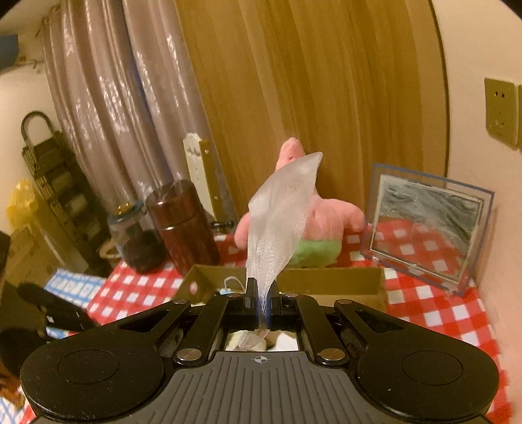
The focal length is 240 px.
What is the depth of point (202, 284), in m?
0.461
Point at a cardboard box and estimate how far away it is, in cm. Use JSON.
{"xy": [329, 284], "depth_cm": 37.9}
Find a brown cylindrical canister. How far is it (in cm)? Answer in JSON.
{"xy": [175, 206], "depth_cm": 44.3}
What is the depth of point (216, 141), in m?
0.502
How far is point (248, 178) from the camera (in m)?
0.536
